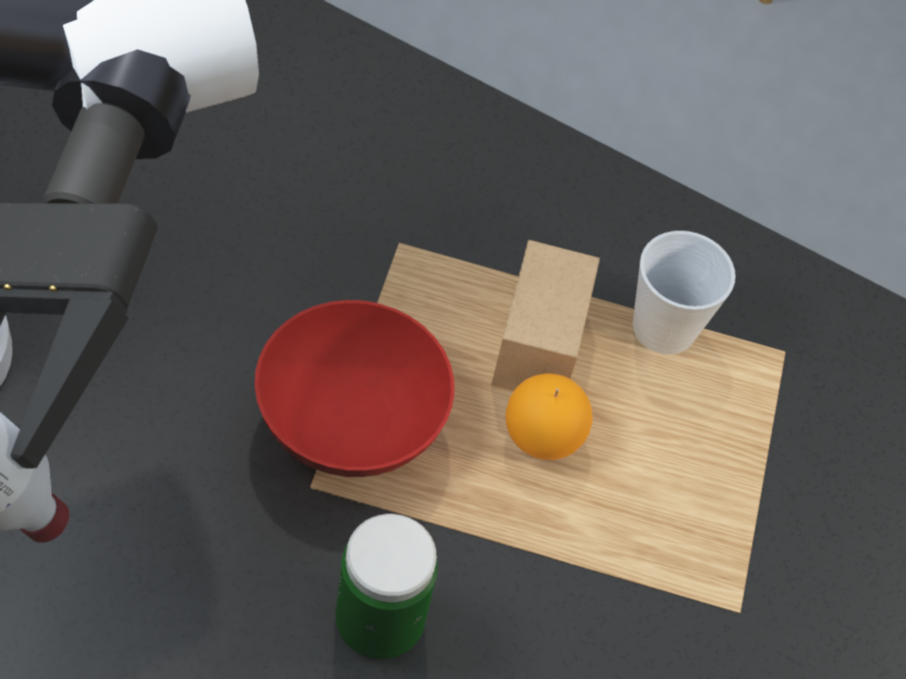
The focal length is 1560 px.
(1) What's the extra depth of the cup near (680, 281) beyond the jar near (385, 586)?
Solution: 0.29 m
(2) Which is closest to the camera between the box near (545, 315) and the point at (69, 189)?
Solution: the point at (69, 189)
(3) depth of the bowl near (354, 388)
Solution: 1.34 m
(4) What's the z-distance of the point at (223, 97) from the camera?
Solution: 1.07 m
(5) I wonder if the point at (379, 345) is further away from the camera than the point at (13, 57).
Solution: yes
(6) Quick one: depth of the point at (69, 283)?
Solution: 0.95 m
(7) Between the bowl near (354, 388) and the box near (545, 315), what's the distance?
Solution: 0.18 m
